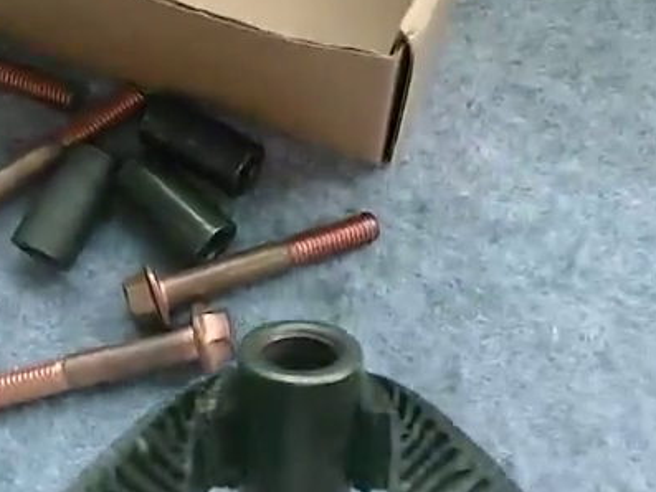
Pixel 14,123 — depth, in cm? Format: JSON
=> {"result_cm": 23.9}
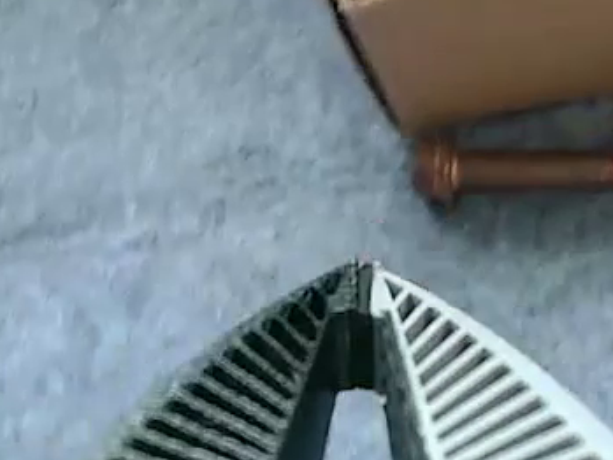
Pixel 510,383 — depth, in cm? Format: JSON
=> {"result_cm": 9.4}
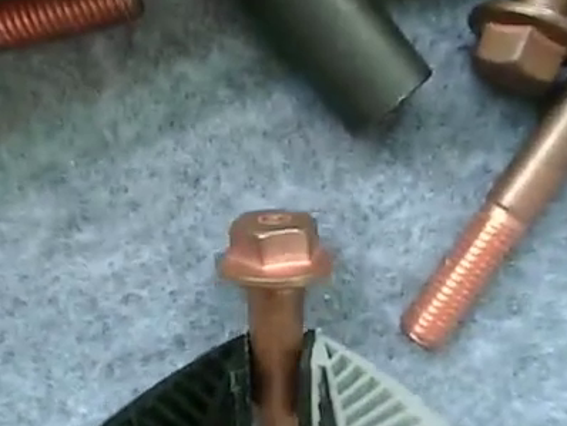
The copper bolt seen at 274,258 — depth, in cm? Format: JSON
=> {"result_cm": 10.2}
